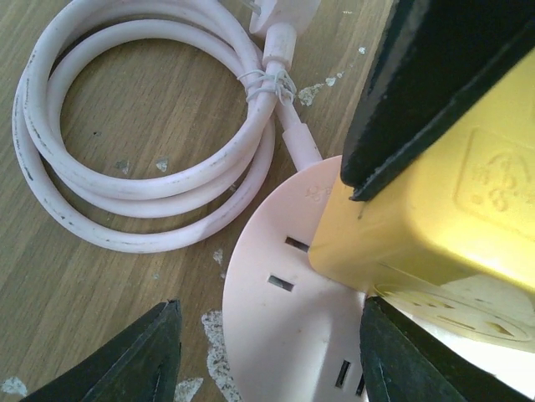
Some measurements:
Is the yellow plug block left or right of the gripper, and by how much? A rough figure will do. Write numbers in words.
Two centimetres to the right.

